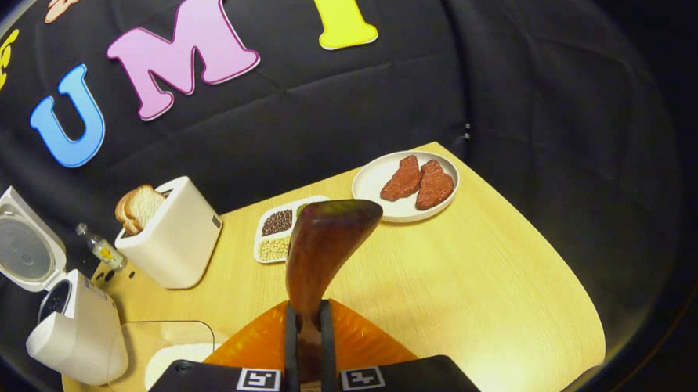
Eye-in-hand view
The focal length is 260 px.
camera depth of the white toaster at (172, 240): 35 cm.
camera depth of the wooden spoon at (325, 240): 9 cm.
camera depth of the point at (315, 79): 55 cm.
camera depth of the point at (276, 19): 44 cm.
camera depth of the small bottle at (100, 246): 41 cm.
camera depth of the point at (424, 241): 35 cm.
